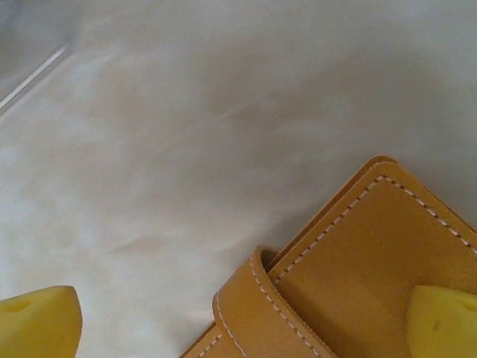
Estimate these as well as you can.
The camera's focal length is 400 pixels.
[request] How far is the fingertip position from the strap? Report lengths in inches.
[reply] 0.4
